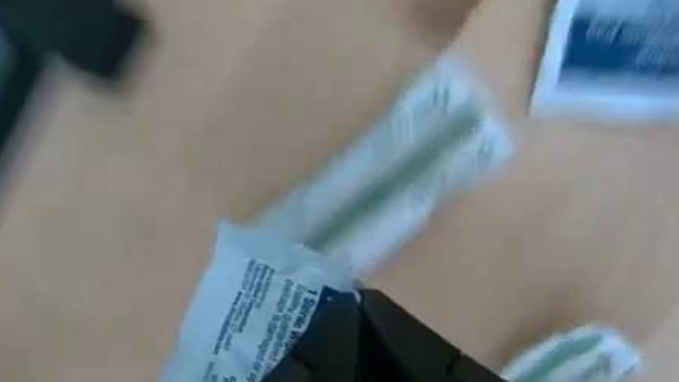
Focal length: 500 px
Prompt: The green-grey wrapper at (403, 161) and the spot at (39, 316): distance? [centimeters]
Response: Around 12.8cm.

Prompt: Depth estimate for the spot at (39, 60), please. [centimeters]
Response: 14.2cm.

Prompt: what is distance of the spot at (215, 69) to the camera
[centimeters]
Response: Somewhere near 14.1cm.

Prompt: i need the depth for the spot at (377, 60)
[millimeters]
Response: It's roughly 138mm from the lens.

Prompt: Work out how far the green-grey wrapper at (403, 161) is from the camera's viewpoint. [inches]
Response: The depth is 5.5in.

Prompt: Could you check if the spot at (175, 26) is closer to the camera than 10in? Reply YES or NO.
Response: YES.

